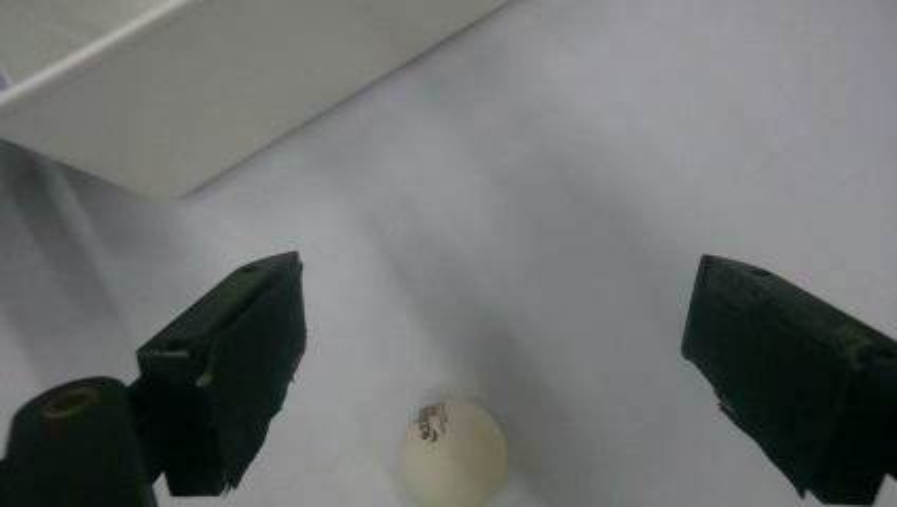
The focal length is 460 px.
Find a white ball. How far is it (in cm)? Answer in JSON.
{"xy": [453, 446], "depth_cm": 15.4}
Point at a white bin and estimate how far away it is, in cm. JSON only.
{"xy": [157, 85], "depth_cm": 13.9}
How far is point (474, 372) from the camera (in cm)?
19.6
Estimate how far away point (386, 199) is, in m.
0.210
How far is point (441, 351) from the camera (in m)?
0.198
